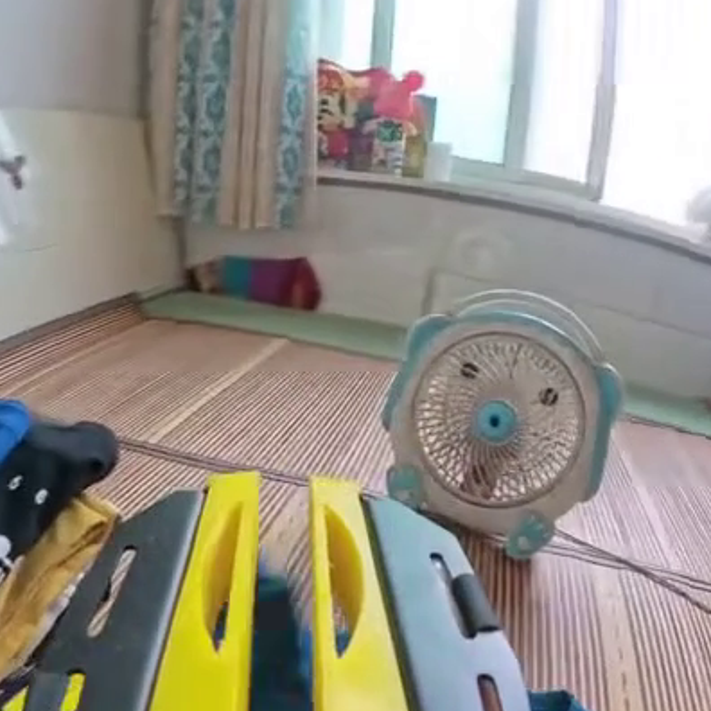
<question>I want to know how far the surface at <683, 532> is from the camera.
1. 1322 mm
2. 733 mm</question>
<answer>2.</answer>
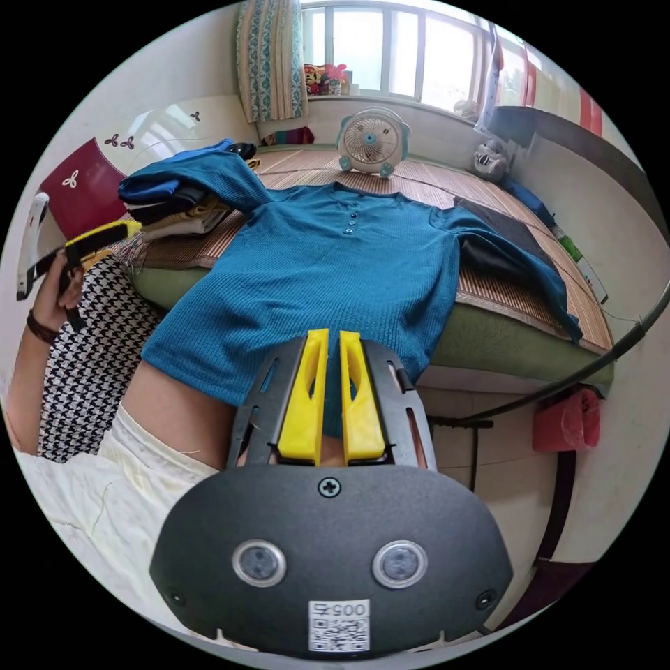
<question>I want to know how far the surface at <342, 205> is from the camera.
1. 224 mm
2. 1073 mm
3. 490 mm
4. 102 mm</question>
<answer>3.</answer>
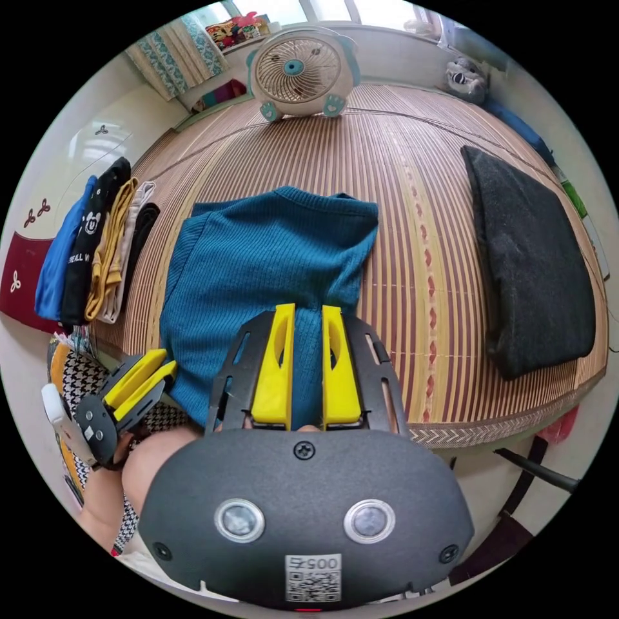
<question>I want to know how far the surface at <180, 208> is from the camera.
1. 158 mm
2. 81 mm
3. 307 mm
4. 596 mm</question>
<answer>3.</answer>
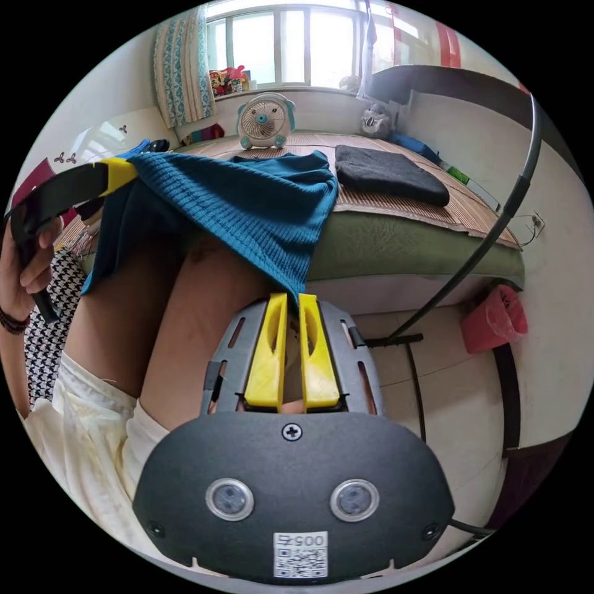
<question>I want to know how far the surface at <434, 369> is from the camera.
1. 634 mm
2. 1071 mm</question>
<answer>1.</answer>
